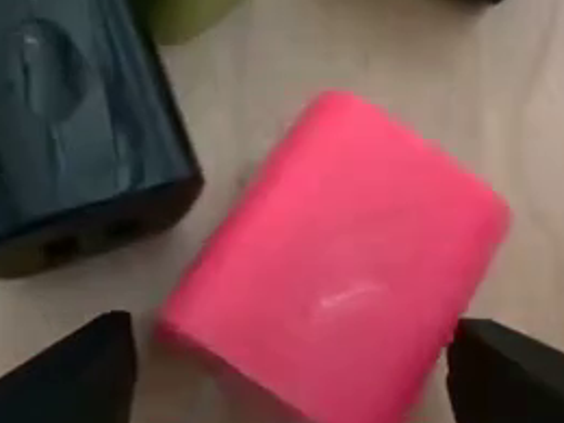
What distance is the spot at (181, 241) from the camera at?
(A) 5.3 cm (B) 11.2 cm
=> B
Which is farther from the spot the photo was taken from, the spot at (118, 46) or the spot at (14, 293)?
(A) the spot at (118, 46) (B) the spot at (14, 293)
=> B
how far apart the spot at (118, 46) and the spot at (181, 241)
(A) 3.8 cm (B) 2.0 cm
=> A
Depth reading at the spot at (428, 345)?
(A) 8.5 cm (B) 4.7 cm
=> A
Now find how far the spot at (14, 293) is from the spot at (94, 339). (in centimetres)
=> 2.2 cm
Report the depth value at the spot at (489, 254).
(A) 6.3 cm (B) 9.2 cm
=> B
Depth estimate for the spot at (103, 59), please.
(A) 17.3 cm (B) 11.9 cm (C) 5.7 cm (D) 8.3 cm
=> D
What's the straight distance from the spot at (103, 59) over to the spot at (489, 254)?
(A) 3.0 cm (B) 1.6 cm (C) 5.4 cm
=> C
